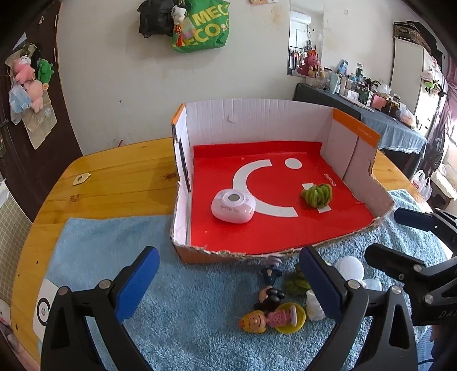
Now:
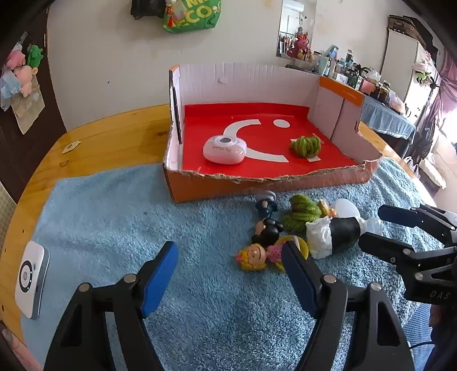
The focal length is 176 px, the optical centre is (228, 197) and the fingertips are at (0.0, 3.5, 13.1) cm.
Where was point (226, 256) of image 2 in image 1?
[230, 318]
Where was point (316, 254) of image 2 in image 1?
[313, 317]
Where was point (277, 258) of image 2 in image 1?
[275, 324]
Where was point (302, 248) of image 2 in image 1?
[298, 318]
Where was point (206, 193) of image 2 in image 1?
[213, 260]
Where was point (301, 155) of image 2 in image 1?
[312, 205]
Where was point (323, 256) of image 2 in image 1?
[320, 319]
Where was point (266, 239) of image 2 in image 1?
[267, 306]
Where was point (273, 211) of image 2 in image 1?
[277, 276]
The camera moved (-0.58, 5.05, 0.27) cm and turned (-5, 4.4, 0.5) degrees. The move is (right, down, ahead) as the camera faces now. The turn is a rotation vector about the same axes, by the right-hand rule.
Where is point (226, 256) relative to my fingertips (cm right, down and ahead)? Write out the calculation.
Same point in image 1: (230, 318)
Lens distortion: too large to triangulate
Estimated depth ≈ 14.0 cm
Right of the camera ≈ -0.2 cm
Down from the camera ≈ 4.9 cm
From the fingertips = (right, down, depth) − fingertips = (-0.2, 4.9, 14.0) − (0.0, 3.5, 13.1) = (-0.2, 1.4, 0.9) cm
Is that point where the fingertips would close? maybe
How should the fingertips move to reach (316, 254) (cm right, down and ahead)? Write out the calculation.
Same point in image 1: (313, 317)
Lens distortion: too large to triangulate
Estimated depth ≈ 13.0 cm
Right of the camera ≈ 7.4 cm
Down from the camera ≈ 4.8 cm
From the fingertips = (right, down, depth) − fingertips = (7.4, 4.8, 13.0) − (0.0, 3.5, 13.1) = (7.4, 1.3, -0.1) cm
Is that point where the fingertips would close? no
